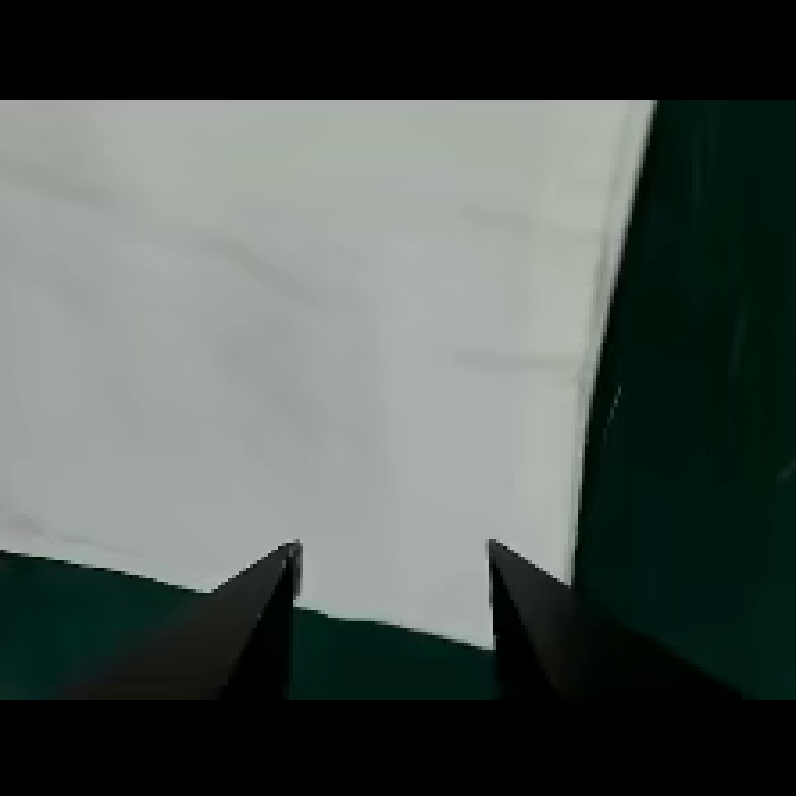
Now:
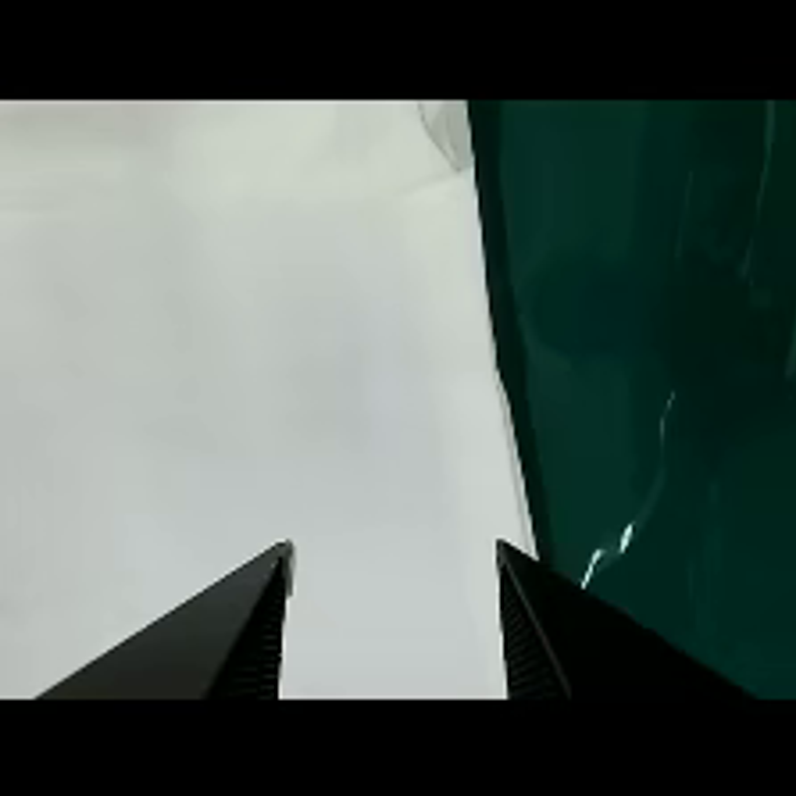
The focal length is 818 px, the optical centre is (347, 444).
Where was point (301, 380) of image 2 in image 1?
[378, 148]
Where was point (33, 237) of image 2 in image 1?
out of view
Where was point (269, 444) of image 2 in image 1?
[333, 222]
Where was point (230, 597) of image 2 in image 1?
on the gripper
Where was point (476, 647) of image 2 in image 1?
[526, 457]
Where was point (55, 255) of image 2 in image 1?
out of view
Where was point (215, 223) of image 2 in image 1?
out of view
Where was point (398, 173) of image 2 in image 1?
out of view
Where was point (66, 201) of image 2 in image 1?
out of view
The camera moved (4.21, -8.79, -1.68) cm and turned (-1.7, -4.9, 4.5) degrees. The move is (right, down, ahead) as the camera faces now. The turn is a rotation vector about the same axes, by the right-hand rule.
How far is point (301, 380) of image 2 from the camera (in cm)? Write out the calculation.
Same point in image 1: (378, 148)
Lens distortion: small
With the camera's turn undone = (378, 148) rotated by (1.7, 4.9, -4.5) degrees = (424, 114)
Disparity in y = 114 − 380 = -266 px
Pixels from centre = 114 − 444 = -330 px
Depth = (focal length × move down − pixels from centre × move ahead) ÷ disparity = (818 × (-8.79) − (-330) × (-1.68)) ÷ (-266) = (-7190.22 − 554.4) ÷ (-266) = -7744.62 ÷ (-266) = 29.1 cm
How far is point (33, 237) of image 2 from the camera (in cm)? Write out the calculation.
Same point in image 1: out of view, so can't triangulate
Depth by eye ≈ 30.2 cm
